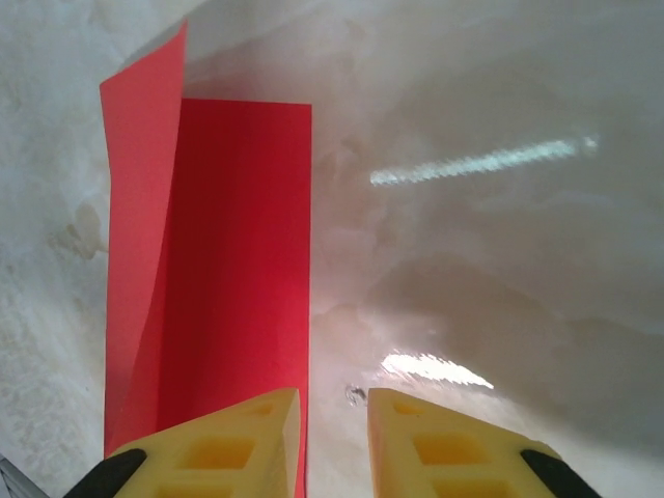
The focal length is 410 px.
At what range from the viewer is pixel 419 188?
93 mm

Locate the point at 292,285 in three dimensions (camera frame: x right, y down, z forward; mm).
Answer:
(-12, 10, 125)

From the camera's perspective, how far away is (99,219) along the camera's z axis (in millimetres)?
189

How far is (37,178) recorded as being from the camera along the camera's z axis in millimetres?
218

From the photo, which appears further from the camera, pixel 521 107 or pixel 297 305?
pixel 297 305

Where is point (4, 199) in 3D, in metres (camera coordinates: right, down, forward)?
(-0.209, -0.034, 0.257)

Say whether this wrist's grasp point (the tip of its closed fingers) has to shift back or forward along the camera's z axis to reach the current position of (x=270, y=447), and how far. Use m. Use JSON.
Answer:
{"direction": "back", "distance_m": 0.029}

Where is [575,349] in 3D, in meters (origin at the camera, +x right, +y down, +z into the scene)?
(0.050, 0.020, 0.083)

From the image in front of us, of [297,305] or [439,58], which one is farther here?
[297,305]

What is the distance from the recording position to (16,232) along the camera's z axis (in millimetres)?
263

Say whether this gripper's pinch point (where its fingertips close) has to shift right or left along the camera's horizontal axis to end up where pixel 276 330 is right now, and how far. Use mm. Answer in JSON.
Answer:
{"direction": "left", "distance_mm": 19}

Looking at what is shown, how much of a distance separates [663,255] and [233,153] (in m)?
0.106

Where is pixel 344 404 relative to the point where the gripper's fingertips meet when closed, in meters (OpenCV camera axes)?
(0.003, 0.011, 0.033)

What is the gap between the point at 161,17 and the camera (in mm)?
127

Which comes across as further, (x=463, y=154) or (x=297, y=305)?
(x=297, y=305)

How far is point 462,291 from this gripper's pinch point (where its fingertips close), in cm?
4.0

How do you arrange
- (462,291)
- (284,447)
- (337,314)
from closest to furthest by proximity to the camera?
(284,447)
(462,291)
(337,314)

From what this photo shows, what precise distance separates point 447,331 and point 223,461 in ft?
0.188

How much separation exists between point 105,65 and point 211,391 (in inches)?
5.11

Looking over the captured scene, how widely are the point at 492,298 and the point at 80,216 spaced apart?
0.643 ft

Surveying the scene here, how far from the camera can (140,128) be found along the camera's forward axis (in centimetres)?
14.3

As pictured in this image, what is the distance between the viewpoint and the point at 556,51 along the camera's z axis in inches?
2.80

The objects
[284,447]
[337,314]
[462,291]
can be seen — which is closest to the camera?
[284,447]

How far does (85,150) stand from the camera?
179 mm

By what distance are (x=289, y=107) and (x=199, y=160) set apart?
1.60 inches

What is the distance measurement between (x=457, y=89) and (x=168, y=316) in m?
0.134

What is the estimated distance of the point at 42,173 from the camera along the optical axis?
21.3cm
